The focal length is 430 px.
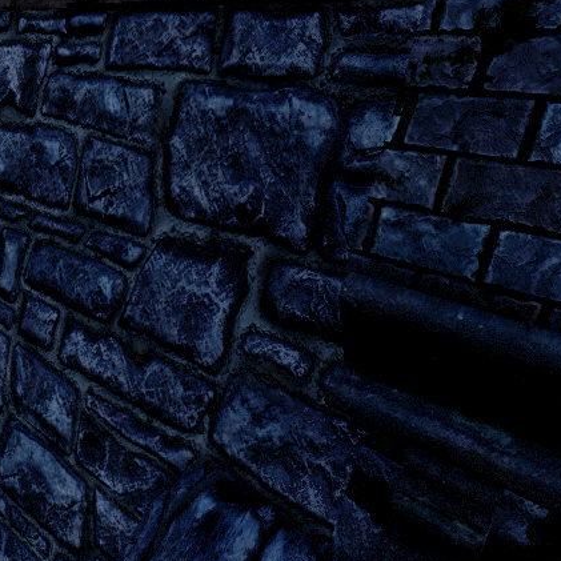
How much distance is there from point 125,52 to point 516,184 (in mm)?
2790

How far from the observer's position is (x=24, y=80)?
3734mm

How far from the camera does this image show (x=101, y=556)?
283 cm

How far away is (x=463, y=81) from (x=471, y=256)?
22.0 inches

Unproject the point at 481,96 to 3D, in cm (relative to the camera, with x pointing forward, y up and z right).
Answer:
(133, 57, 63)

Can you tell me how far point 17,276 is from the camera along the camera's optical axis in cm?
360

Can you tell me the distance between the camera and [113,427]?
9.37ft

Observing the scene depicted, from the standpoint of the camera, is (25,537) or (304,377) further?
(25,537)

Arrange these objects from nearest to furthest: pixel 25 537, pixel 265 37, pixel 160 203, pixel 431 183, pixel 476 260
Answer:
1. pixel 476 260
2. pixel 431 183
3. pixel 265 37
4. pixel 160 203
5. pixel 25 537

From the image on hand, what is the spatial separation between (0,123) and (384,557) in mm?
4326

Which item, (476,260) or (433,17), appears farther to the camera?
(433,17)

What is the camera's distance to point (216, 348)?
2.44m

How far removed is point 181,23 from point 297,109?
3.63 feet

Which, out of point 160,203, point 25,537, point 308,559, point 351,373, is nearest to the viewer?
point 351,373

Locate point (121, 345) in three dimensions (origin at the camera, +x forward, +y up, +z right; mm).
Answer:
(2871, -442, -1032)

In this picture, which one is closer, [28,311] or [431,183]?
[431,183]

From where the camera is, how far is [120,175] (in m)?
3.00

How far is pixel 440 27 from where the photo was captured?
142cm

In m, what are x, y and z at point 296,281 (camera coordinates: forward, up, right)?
(2.19, -0.01, 0.09)

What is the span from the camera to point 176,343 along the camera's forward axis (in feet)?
8.56

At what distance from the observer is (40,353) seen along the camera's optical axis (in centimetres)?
336

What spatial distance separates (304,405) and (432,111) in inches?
56.1

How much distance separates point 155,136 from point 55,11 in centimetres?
162
